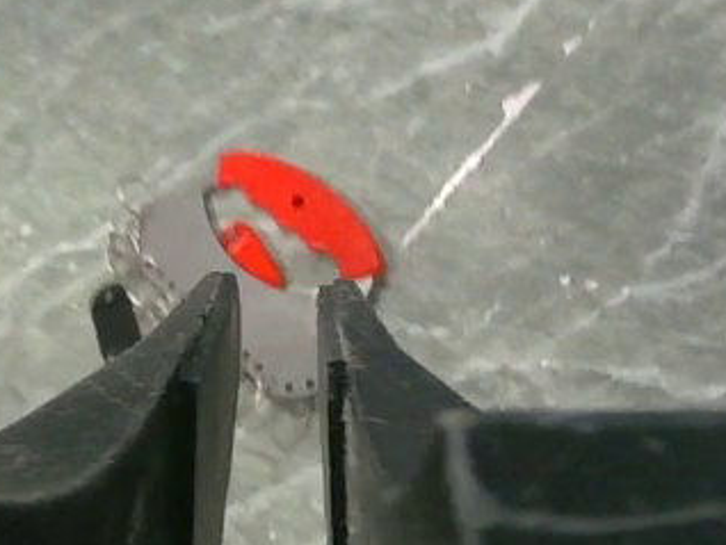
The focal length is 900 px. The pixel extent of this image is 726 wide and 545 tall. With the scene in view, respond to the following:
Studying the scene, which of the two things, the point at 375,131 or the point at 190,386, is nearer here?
the point at 190,386

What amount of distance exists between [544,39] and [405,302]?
143mm

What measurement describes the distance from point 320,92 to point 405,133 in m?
0.058

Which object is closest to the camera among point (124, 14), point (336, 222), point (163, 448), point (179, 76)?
point (163, 448)

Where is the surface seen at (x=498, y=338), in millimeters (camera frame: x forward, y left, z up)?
(372, -55, -26)

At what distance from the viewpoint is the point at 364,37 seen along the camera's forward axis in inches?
18.19

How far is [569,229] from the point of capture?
0.379 metres

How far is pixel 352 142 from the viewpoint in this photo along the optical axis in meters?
0.437

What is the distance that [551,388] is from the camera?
14.02 inches

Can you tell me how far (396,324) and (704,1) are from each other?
199 mm

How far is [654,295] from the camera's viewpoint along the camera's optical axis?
0.356m

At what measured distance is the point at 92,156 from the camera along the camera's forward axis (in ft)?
1.645

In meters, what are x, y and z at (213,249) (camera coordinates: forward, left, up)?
(0.443, 0.074, 0.012)

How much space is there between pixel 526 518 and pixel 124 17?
55.7cm

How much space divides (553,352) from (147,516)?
311mm

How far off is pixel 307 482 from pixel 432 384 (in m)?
0.291

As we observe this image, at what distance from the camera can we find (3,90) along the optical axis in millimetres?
557

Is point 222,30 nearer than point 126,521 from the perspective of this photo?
No

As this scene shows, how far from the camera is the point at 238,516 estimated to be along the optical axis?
0.383 metres

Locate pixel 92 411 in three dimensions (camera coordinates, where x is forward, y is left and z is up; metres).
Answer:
(0.088, 0.027, -0.014)

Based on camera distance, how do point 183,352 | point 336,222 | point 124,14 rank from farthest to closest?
1. point 124,14
2. point 336,222
3. point 183,352

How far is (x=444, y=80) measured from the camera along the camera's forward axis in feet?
1.417
